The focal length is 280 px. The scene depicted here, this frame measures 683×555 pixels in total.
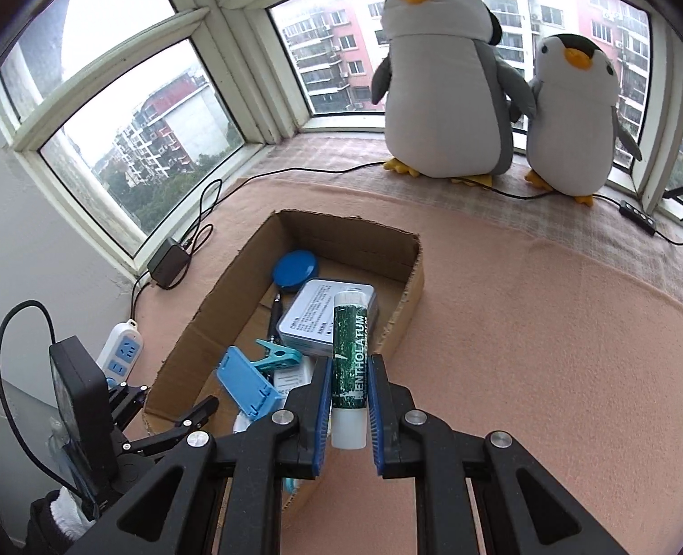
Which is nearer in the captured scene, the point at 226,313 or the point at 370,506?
the point at 370,506

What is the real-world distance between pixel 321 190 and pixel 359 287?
8.45 inches

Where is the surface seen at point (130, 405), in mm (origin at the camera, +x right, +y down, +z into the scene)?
(-204, 118, 188)

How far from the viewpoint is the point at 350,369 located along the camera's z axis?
0.359ft

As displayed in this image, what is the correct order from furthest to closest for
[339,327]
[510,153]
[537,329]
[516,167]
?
[516,167]
[510,153]
[537,329]
[339,327]

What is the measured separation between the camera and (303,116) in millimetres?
540

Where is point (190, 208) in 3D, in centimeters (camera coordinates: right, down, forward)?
(-29.6, -13.7, 47.7)

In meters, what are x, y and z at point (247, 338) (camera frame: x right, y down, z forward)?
(-0.100, 0.063, 0.278)

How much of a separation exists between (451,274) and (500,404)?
13.2 centimetres

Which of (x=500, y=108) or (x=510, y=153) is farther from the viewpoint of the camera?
(x=510, y=153)

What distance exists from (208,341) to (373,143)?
0.409 m

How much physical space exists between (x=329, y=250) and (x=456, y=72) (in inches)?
9.68

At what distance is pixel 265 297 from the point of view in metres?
0.299

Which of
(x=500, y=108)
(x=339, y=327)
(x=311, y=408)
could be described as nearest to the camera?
(x=311, y=408)

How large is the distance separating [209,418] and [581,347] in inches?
14.24

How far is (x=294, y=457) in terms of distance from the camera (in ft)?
0.202

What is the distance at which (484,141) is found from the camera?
0.269 meters

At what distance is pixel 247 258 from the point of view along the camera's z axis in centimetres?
27.4

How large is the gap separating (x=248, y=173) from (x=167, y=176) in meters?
0.171

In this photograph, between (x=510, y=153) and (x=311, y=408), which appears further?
(x=510, y=153)

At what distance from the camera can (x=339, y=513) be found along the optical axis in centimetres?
16.0

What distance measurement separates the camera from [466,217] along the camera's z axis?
0.966ft

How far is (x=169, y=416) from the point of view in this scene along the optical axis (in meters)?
0.219
